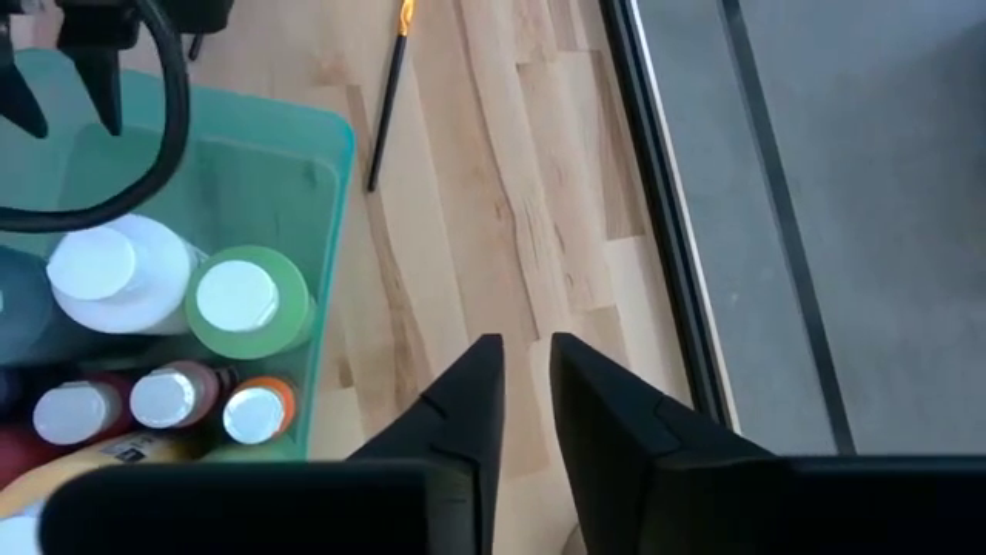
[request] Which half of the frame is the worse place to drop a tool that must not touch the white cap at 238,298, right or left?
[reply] left
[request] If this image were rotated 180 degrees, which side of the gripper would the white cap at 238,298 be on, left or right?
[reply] right
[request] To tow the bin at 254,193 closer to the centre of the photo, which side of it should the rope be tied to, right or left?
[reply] right
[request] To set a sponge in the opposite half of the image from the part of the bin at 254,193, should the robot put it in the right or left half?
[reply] right
